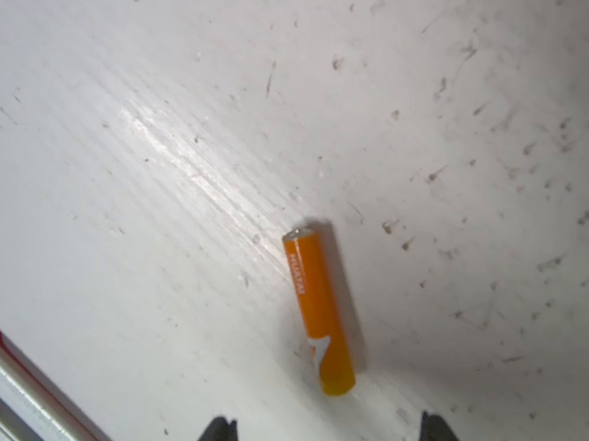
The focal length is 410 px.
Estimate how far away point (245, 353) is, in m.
0.123
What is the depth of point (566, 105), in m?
0.100
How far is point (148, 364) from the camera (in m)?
0.128
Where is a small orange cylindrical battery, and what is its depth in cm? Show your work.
Pixel: (303, 245)
Opposite edges: (298, 228), (340, 394)
Apparent span = √((340 − 298)² + (394 − 228)²) = 171 px
Physical span ≈ 4.5 cm
Distance = focal length × physical span / apparent span = 410 × 4.5 / 171 = 10.8 cm
